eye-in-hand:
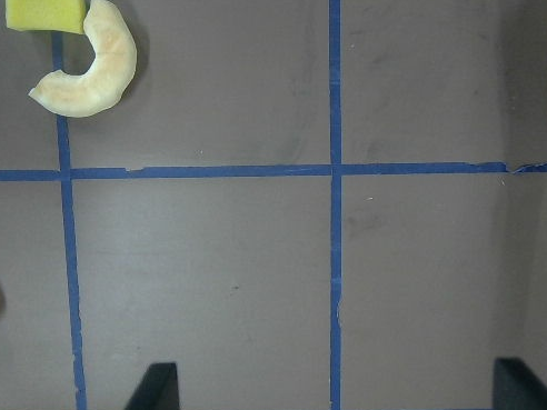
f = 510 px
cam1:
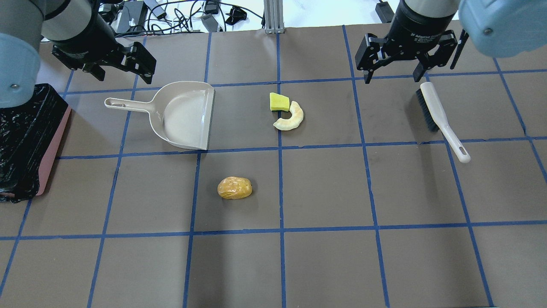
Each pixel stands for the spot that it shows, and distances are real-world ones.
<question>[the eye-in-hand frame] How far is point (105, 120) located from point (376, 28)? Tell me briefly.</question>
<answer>25.4 cm</answer>
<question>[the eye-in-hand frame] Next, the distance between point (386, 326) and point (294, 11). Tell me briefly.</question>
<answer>About 30.0 cm, straight-line.</answer>
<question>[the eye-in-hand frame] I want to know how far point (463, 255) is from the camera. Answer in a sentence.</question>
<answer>The depth is 47.1 cm.</answer>
